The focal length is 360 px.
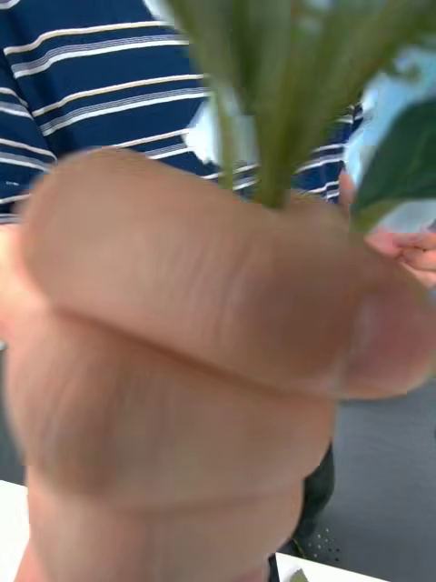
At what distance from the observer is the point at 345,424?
4.472ft

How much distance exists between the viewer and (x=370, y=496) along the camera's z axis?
44.59 inches

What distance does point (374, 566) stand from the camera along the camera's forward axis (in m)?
0.979

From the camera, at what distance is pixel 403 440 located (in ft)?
4.163

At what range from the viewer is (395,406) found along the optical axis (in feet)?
4.553

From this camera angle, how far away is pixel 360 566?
0.982 metres

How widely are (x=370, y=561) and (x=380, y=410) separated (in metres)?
0.536

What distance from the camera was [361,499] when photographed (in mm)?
1128

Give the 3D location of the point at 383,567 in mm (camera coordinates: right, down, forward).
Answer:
(469, 759, 973)

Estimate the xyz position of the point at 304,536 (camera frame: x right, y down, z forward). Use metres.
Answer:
(0.274, 0.733, 1.057)

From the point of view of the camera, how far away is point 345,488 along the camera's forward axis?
1162 mm

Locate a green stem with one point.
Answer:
(272, 109)

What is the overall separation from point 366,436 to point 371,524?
1.000 ft
